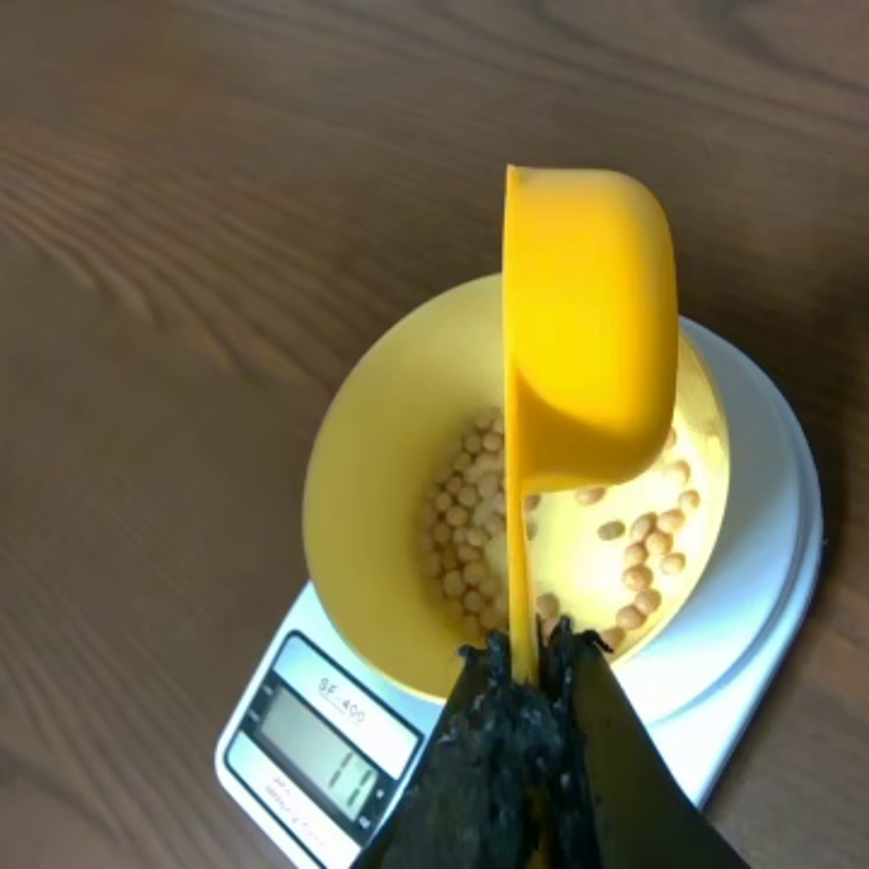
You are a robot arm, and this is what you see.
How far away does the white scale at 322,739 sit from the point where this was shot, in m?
I'd say 0.264 m.
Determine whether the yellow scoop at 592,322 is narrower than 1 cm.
no
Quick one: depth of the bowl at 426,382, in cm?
I'd say 24.6 cm.
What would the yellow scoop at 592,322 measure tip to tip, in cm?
It measures roughly 5.5 cm.
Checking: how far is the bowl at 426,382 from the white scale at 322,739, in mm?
My estimate is 126 mm.
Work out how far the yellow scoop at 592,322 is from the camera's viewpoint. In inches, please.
Its depth is about 4.9 in.
